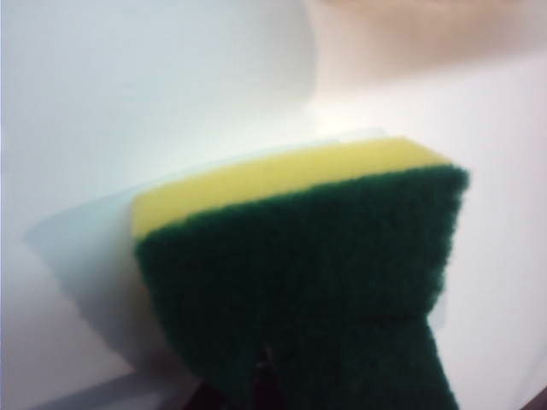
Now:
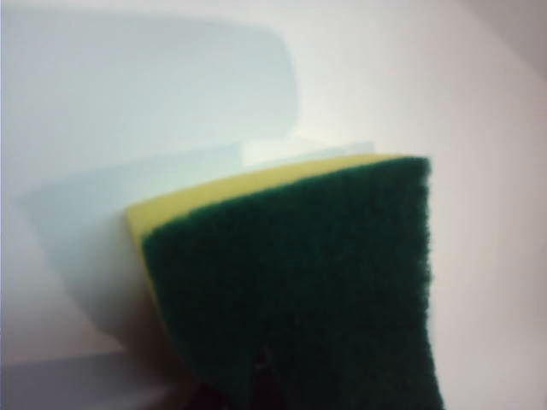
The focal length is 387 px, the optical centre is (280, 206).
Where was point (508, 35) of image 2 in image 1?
out of view
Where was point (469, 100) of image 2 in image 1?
out of view
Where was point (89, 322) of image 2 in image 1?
moved
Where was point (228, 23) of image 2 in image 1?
out of view
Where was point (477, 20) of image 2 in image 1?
out of view
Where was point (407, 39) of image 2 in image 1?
out of view
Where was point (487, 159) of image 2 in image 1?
out of view
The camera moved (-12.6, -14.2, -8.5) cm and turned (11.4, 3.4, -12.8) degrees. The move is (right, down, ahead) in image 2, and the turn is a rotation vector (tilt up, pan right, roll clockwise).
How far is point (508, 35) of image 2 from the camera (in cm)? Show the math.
In image 1: out of view, so can't triangulate
Estimated depth ~ 15.7 cm
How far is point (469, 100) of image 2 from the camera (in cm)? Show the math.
In image 1: out of view, so can't triangulate
Estimated depth ~ 14.9 cm
